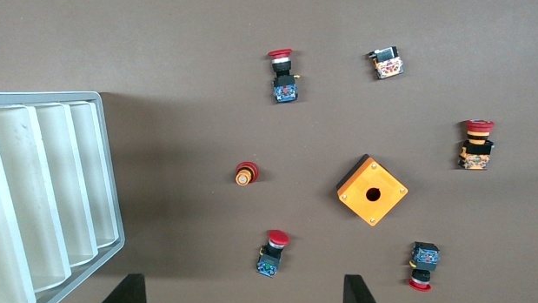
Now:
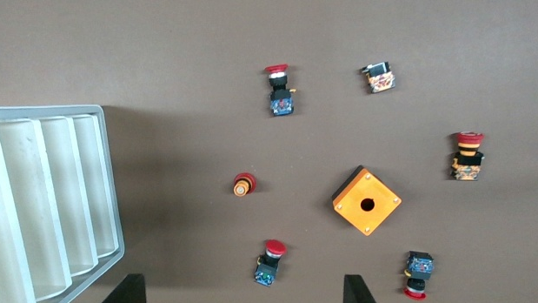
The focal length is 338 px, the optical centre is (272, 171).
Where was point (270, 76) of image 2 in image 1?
[274, 61]
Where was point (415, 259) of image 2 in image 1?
[420, 250]
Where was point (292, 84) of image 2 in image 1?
[296, 69]
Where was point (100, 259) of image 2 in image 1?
[100, 249]
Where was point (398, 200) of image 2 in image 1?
[405, 190]
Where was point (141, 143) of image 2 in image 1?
[140, 131]
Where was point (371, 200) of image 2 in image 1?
[377, 190]
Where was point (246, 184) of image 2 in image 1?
[248, 173]
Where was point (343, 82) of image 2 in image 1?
[349, 68]
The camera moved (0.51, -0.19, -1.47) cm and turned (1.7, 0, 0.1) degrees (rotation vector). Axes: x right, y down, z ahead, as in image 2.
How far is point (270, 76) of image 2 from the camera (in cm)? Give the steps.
Match in image 1: (274, 61)
Lens distortion: small
With the camera's turn undone = (274, 61) rotated by (-1.7, 0, -0.1) degrees = (274, 72)
Parallax in x = 274 − 270 = 4 px, too small to triangulate
Depth ≈ 52.6 cm
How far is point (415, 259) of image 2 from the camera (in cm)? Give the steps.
Match in image 1: (420, 250)
Lens distortion: small
With the camera's turn undone = (420, 250) rotated by (-1.7, 0, -0.1) degrees = (421, 260)
Parallax in x = 421 − 415 = 6 px, too small to triangulate
Depth ≈ 57.3 cm
